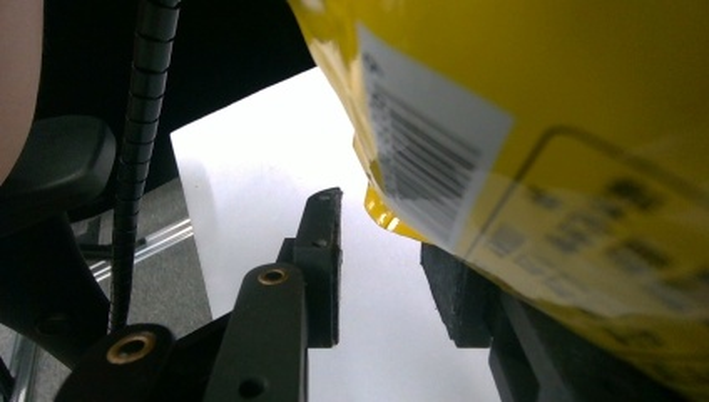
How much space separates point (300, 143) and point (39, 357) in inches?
44.48

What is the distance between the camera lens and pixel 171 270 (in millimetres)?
1087

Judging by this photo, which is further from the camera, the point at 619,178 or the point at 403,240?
the point at 403,240

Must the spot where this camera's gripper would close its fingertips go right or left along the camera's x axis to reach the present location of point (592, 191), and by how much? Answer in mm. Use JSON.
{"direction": "right", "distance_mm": 21}

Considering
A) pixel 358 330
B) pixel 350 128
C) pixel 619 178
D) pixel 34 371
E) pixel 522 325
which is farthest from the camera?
pixel 34 371

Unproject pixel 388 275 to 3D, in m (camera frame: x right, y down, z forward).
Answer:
(0.020, 0.044, 0.214)

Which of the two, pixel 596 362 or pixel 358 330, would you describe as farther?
pixel 358 330

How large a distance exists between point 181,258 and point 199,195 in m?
0.93

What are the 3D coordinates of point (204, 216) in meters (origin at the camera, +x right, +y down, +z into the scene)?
(-0.114, 0.013, 0.279)

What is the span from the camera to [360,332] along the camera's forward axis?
0.640 feet

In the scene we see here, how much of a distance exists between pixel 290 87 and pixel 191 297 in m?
0.85

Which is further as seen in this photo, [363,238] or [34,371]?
[34,371]

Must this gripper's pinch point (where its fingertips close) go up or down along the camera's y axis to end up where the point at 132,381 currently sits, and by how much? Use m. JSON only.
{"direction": "down", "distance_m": 0.019}

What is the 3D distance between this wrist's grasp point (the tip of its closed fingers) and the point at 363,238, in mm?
123

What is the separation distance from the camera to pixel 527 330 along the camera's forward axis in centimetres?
6.1

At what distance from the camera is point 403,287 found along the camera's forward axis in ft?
0.68

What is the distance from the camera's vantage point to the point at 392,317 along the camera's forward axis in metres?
0.20

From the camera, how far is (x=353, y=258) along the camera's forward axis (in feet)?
0.74

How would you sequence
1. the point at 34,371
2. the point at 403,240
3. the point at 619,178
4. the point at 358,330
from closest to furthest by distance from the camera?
the point at 619,178 < the point at 358,330 < the point at 403,240 < the point at 34,371

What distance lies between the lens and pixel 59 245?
23.4 cm

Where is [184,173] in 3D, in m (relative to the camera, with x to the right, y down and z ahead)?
(-0.148, -0.024, 0.318)

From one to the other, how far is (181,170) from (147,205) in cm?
110.9

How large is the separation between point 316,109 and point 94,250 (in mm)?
1089

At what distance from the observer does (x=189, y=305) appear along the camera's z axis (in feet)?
3.29

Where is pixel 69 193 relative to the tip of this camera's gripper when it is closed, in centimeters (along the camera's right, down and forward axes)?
(-16.4, -1.0, 8.5)

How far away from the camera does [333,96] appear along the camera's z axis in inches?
13.55

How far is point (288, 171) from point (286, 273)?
224 millimetres
